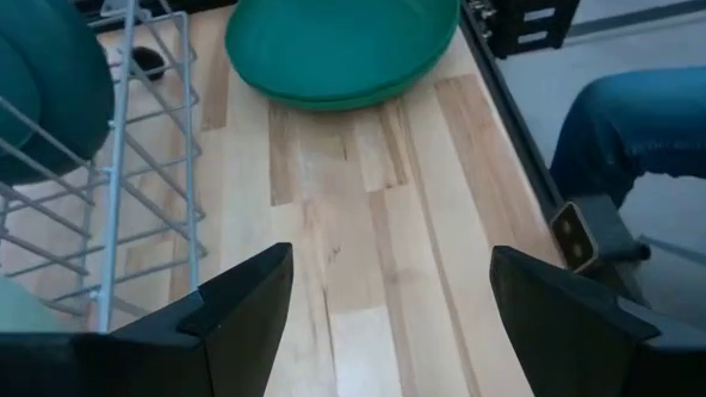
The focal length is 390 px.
In this picture, how far from the camera is point (644, 148)? About 53.4 centimetres from the camera.
How far back from point (648, 321) is point (351, 51) along the optical axis? I'd say 36.6 centimetres.
Camera-wise, point (663, 7) or point (584, 373), which is closer? I'd say point (584, 373).
